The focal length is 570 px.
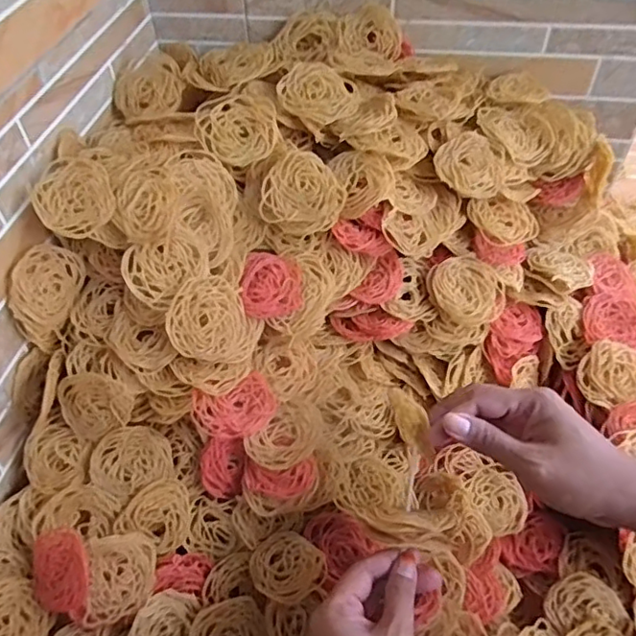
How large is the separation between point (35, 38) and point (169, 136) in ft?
0.378

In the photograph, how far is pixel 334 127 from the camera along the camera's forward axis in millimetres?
495

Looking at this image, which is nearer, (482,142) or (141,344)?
(141,344)

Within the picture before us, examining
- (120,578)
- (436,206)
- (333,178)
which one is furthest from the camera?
(436,206)

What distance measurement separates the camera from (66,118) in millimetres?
470

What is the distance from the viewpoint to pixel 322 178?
1.536ft

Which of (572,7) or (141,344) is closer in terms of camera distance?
(141,344)

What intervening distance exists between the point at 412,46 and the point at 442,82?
5.7 cm

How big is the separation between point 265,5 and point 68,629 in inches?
22.96

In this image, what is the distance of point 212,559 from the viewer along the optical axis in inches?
17.95

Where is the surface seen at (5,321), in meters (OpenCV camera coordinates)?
(-0.235, 0.003, 0.422)

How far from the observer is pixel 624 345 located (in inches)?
20.38

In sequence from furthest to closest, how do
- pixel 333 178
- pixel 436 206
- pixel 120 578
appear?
pixel 436 206 > pixel 333 178 > pixel 120 578

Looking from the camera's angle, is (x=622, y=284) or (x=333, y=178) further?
(x=622, y=284)

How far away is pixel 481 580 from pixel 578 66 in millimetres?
484

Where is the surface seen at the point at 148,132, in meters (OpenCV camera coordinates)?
(-0.144, -0.157, 0.487)

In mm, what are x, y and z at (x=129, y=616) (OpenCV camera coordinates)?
(-142, 224, 418)

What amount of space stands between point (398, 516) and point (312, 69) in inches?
14.71

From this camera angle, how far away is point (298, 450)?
0.453 meters

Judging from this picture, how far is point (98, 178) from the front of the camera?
43.1 cm

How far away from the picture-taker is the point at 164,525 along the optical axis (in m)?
0.438

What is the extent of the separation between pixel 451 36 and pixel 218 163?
276 mm

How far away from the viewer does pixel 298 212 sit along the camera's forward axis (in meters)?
0.464
